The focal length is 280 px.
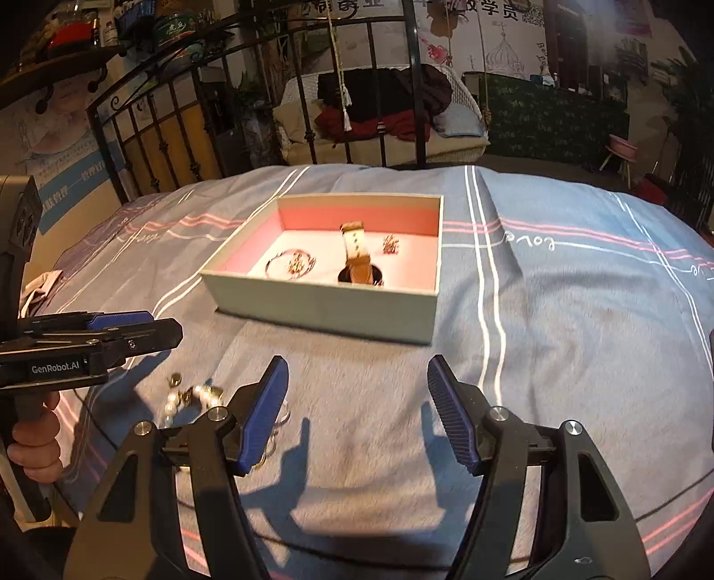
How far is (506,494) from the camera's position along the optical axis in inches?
1.60

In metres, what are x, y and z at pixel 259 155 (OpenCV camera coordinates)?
(-0.755, -1.045, 1.881)

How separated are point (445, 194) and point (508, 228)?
115mm

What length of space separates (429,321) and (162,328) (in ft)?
0.543

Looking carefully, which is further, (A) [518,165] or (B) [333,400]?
(A) [518,165]

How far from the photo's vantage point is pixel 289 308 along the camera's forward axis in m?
0.202

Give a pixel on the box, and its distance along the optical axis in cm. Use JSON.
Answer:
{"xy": [321, 308], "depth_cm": 19.1}

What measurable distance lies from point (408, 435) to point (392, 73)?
1.725 metres

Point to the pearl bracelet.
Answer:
(196, 397)

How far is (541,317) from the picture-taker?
17.7 cm

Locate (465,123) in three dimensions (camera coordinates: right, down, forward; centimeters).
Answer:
(55.5, -83.7, 113.2)

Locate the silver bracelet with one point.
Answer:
[294,264]

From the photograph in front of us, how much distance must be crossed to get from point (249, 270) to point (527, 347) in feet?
0.890

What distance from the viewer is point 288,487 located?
0.117 meters

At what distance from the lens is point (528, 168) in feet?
5.533

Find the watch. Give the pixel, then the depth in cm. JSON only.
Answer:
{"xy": [357, 260], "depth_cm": 20.2}

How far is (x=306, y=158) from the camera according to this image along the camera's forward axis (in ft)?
4.021

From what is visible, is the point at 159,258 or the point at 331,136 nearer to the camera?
the point at 159,258

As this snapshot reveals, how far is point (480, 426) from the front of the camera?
6.7 cm

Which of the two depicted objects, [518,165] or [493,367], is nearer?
[493,367]

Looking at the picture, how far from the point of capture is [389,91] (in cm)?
122.7
